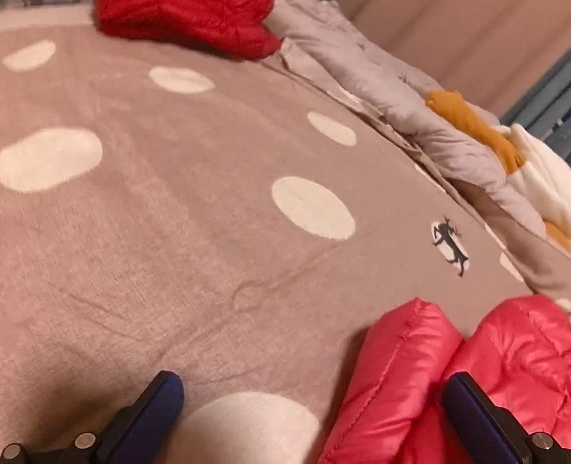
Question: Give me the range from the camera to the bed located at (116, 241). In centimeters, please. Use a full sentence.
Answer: The camera sees the bed located at (116, 241) at a depth of 12.6 centimeters.

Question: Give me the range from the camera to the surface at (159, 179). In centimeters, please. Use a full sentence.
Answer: The camera sees the surface at (159, 179) at a depth of 16.5 centimeters.

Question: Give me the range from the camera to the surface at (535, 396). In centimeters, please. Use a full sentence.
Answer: The camera sees the surface at (535, 396) at a depth of 8.5 centimeters.

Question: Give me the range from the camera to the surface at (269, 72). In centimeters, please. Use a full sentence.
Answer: The camera sees the surface at (269, 72) at a depth of 40.0 centimeters.

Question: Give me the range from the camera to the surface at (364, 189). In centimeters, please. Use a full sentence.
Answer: The camera sees the surface at (364, 189) at a depth of 28.4 centimeters.

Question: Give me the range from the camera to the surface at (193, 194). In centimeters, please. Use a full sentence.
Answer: The camera sees the surface at (193, 194) at a depth of 17.0 centimeters.

